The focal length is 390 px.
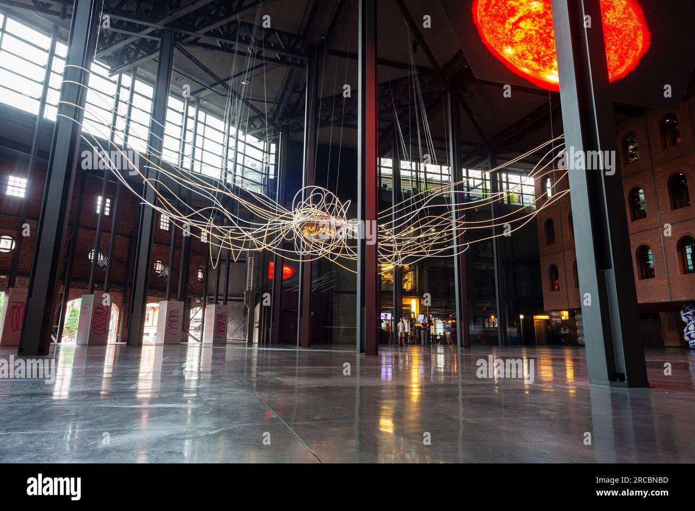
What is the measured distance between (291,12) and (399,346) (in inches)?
595

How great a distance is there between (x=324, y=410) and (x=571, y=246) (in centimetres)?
2590

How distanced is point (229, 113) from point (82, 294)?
38.4 ft

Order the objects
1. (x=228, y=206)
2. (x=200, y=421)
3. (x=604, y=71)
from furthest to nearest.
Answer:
1. (x=228, y=206)
2. (x=604, y=71)
3. (x=200, y=421)

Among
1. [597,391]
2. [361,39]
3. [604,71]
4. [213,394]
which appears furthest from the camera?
[361,39]

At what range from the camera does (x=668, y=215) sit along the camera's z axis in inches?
731

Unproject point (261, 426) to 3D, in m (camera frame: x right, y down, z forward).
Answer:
(-0.40, 0.81, 1.86)

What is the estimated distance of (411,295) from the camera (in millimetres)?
25516

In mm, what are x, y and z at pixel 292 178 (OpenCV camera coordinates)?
(-3480, -4824, 24781)

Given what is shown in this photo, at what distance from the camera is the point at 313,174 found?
1508 centimetres

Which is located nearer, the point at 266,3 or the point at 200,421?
the point at 200,421

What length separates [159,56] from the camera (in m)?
13.9

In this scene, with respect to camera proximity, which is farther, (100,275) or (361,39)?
(100,275)

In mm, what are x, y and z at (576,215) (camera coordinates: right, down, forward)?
(2566, -446, 4414)

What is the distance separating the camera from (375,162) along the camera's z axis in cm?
1037

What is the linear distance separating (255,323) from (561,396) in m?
20.7

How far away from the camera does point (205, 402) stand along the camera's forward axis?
99.7 inches

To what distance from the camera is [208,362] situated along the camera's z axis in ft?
20.3

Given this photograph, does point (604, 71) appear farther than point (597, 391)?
Yes

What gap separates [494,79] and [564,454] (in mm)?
9941

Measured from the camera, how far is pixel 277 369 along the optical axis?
5.30m

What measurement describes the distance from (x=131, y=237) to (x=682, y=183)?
2754 cm

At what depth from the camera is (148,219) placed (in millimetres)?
12578
